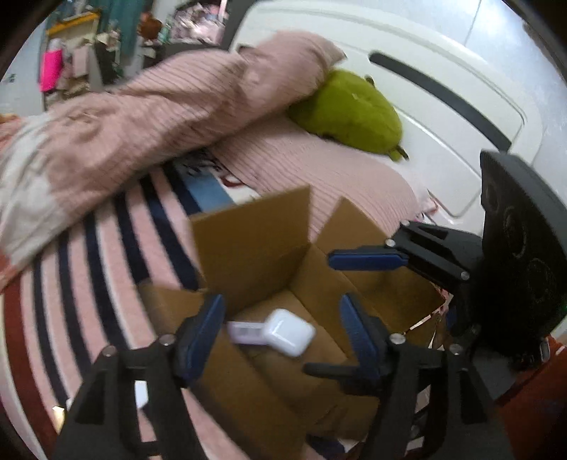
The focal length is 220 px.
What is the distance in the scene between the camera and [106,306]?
0.216 m

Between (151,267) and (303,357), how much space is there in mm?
250

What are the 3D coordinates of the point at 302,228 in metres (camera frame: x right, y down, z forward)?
(0.021, -0.012, 0.230)

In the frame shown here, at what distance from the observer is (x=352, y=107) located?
449 mm

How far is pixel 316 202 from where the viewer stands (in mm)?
374

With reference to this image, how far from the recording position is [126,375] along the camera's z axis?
0.056 meters

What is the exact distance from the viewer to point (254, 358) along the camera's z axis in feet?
0.775

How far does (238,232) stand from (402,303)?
167 mm

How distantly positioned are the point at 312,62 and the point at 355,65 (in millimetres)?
307

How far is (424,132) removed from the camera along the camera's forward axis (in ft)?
1.573

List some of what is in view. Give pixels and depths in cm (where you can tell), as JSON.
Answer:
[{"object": "green plush", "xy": [351, 110], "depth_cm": 45.1}, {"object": "white headboard", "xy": [443, 88]}, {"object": "white earbud case", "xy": [289, 331], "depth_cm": 21.7}, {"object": "open cardboard box", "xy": [255, 244], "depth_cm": 19.8}]

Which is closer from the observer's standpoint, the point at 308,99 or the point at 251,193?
the point at 251,193

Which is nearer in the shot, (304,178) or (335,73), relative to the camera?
(304,178)

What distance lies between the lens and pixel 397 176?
0.447 metres

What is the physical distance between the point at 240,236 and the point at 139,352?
12.6 cm

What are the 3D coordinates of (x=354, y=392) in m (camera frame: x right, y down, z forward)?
(0.041, 0.087, 0.096)

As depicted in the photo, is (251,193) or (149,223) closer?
(149,223)

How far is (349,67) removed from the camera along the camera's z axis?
547 mm
